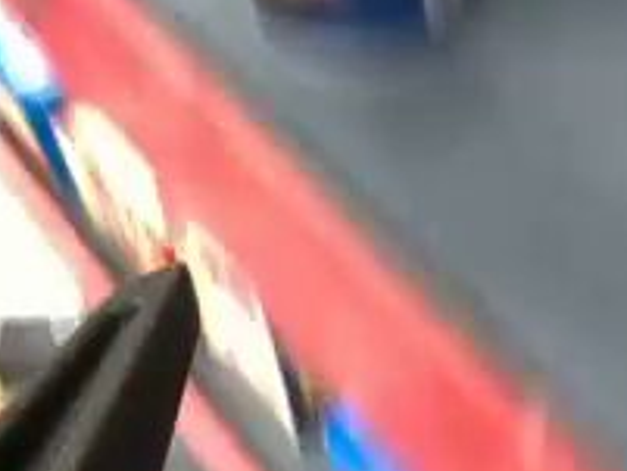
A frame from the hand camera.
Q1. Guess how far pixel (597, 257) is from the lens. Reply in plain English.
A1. 241 mm.

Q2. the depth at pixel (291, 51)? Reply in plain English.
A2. The depth is 310 mm.

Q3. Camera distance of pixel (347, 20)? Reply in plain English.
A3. Depth: 286 mm.

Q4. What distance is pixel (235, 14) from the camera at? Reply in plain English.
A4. It's roughly 324 mm from the lens.

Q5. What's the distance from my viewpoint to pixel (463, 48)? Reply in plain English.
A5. That's 297 mm.

